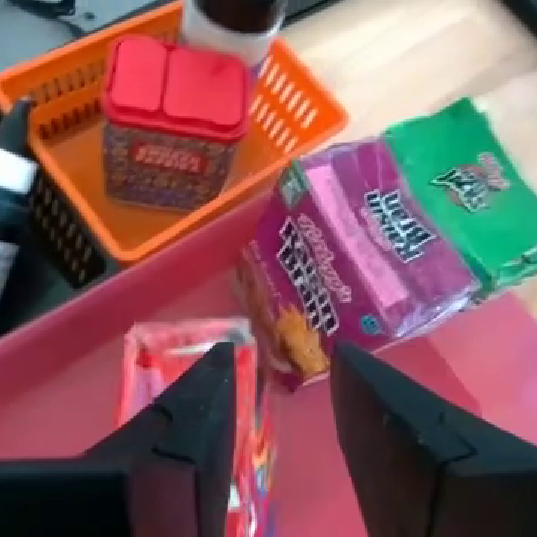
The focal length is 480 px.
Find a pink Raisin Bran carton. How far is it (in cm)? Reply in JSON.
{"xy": [355, 276], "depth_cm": 16.2}
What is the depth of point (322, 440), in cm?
26.0
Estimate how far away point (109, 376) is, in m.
0.24
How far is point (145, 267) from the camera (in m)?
0.20
